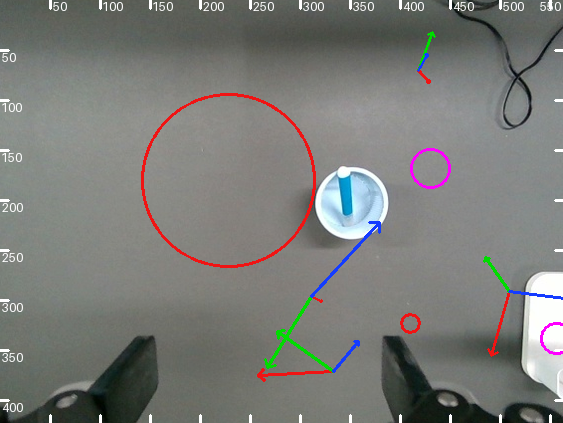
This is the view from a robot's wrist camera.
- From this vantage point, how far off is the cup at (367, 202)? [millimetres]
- ~556 mm
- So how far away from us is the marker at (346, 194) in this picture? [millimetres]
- ~526 mm
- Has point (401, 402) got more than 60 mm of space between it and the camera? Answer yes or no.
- yes
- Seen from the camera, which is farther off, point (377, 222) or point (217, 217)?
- point (217, 217)
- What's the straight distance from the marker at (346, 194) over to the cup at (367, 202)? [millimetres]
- ~48 mm
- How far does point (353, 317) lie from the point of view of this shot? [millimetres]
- ~589 mm
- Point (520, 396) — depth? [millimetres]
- ~588 mm
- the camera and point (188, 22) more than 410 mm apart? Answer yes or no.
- yes
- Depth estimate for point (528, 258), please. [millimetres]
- ~575 mm
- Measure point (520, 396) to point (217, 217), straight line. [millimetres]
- ~548 mm
